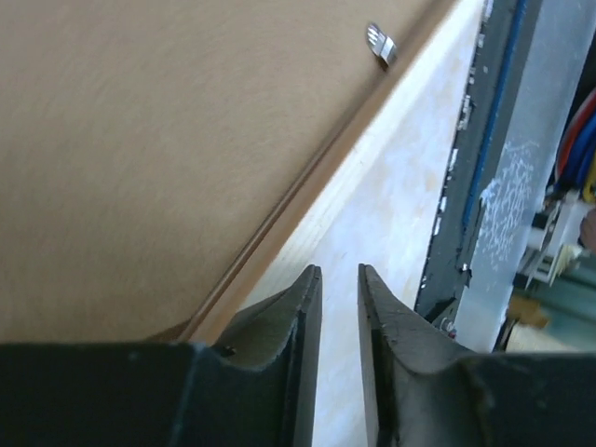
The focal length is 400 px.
lateral correction for the metal clip located at (383,47):
Right
remaining stroke from the fingertips to the metal clip located at (383,47):
7.6 centimeters
